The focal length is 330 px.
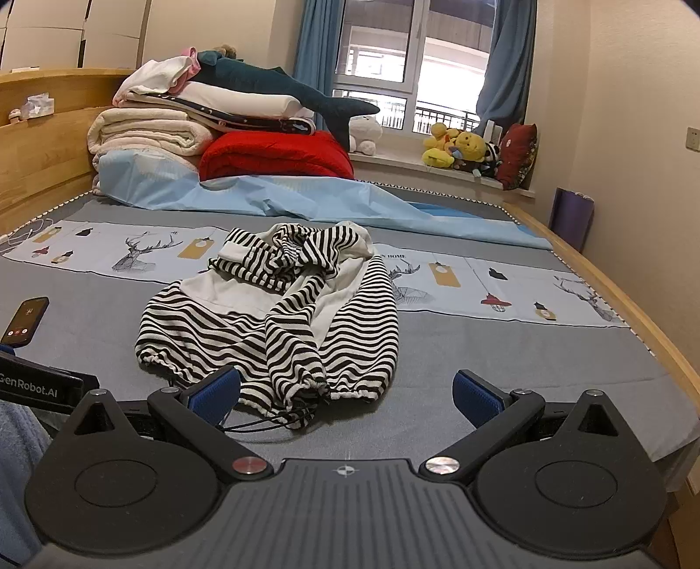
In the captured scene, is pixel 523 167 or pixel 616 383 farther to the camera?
pixel 523 167

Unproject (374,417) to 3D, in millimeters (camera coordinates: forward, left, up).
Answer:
(385, -34, -153)

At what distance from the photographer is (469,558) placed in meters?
0.034

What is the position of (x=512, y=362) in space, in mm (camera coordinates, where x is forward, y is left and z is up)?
(506, -287, -119)

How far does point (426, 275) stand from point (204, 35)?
1704 millimetres

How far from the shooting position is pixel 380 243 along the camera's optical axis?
91.9cm

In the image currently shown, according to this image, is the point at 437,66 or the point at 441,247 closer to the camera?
the point at 441,247

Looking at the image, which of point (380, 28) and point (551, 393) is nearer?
point (551, 393)

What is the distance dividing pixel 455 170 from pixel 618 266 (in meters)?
0.976

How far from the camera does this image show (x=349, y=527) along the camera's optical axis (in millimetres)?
42

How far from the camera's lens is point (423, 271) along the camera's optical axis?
78.9 centimetres

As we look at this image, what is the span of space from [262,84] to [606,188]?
1.613 metres

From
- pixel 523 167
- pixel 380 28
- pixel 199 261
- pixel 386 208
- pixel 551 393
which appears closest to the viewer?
pixel 551 393

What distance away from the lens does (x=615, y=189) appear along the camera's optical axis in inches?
41.80

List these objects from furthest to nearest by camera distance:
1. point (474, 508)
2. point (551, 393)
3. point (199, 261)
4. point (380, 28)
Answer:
point (380, 28)
point (199, 261)
point (551, 393)
point (474, 508)

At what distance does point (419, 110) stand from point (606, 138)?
1.445m

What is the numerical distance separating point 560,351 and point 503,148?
1446mm

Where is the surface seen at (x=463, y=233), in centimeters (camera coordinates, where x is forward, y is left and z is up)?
(106.6, -40.0, 20.7)

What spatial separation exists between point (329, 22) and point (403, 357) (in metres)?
2.312

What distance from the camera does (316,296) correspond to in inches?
22.09

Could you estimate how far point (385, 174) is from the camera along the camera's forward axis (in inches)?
62.01

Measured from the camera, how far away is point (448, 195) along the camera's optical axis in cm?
158.4

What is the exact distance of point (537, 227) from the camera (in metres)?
1.242
